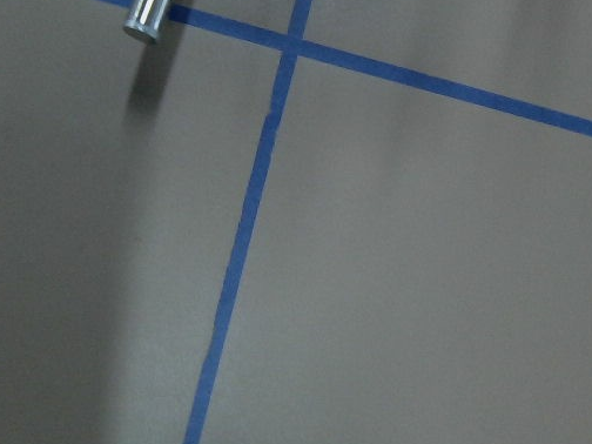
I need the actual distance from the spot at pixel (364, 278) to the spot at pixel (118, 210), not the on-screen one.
Around 160 mm, point to point.

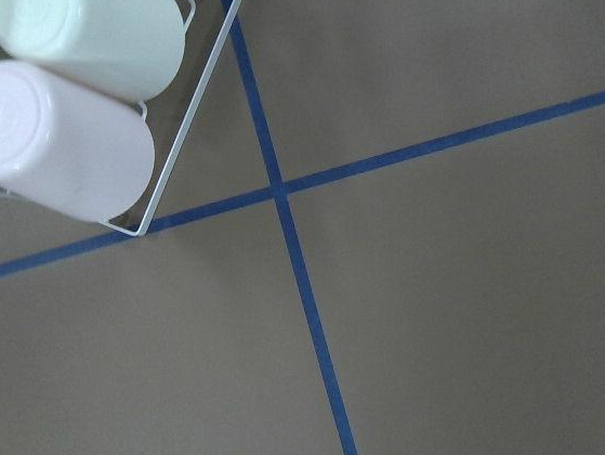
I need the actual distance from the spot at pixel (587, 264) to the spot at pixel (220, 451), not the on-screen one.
Around 320 mm, point to point.

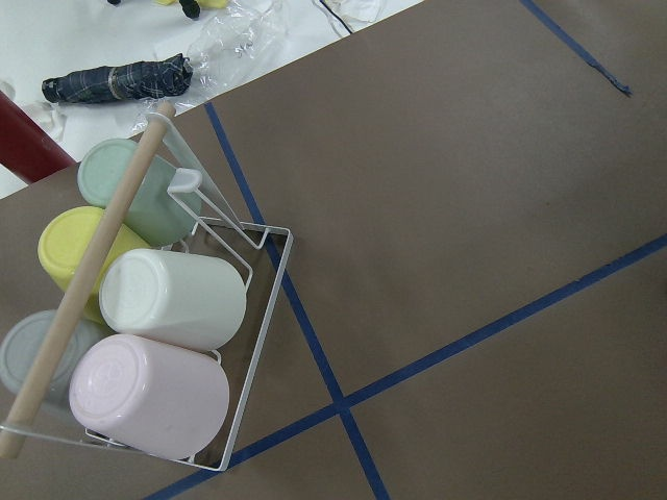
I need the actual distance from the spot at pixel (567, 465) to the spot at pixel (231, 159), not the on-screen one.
Around 438 mm, point to point.

